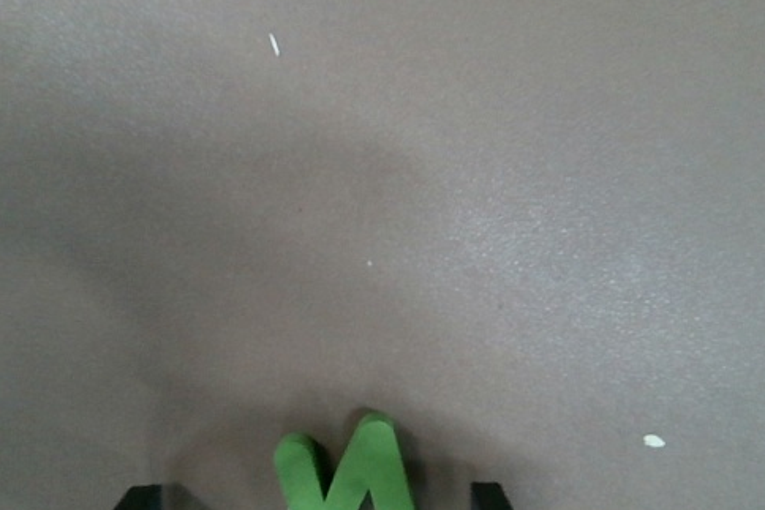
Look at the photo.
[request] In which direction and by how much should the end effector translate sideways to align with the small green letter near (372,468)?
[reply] Right 0.014 metres.
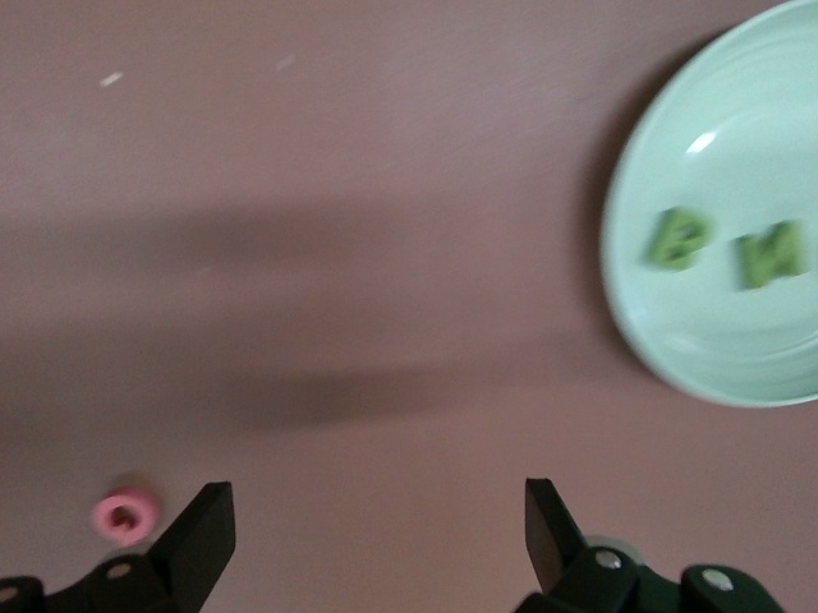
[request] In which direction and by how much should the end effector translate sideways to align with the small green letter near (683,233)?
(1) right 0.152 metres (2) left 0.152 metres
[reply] 1
